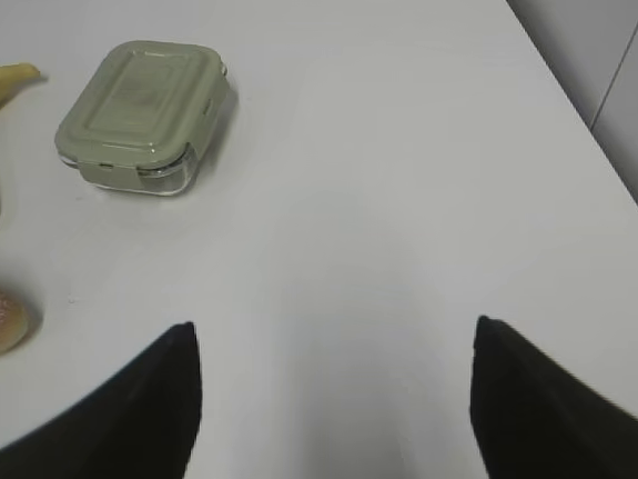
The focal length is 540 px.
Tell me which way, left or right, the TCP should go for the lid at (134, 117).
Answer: left
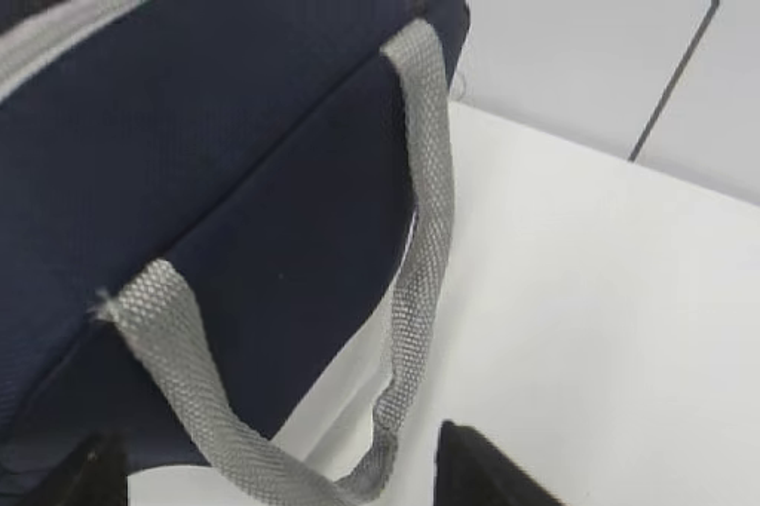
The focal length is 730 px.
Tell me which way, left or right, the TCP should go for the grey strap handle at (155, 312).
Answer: left
